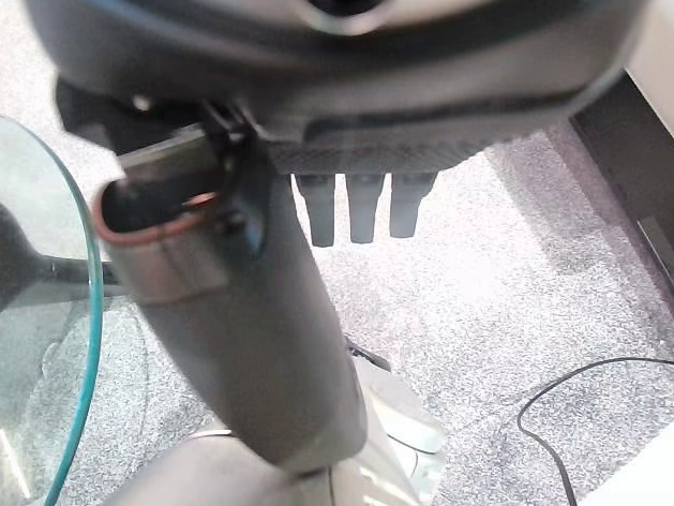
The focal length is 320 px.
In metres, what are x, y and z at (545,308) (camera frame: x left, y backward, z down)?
(-0.353, -0.545, 0.093)

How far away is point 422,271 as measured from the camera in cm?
56.9

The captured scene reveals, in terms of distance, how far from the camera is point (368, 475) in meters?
0.122

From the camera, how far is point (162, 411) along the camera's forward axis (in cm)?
55.2

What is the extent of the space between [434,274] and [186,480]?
514 millimetres

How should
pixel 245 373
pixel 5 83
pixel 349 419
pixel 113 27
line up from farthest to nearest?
pixel 5 83
pixel 349 419
pixel 245 373
pixel 113 27

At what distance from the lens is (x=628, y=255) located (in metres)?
0.555

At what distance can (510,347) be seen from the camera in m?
0.536

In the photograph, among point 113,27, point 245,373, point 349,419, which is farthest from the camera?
point 349,419

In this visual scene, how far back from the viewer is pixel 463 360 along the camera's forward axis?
1.760 feet

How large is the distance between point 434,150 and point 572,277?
62.5 cm

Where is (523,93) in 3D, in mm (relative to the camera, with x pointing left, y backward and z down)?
(-27, -47, -23)

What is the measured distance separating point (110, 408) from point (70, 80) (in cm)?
69.5

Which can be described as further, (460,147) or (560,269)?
(560,269)

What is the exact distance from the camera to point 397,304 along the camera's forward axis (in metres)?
0.560

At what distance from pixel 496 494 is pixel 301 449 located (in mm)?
591

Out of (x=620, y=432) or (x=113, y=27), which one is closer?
(x=113, y=27)

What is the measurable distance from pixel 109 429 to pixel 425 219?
2.204ft

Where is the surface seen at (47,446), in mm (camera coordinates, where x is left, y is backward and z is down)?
(510, -546, 341)

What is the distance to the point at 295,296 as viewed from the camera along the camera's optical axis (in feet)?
0.205

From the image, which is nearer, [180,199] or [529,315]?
[180,199]

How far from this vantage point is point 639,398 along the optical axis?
1.664 ft

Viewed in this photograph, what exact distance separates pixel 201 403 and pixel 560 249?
0.680 m
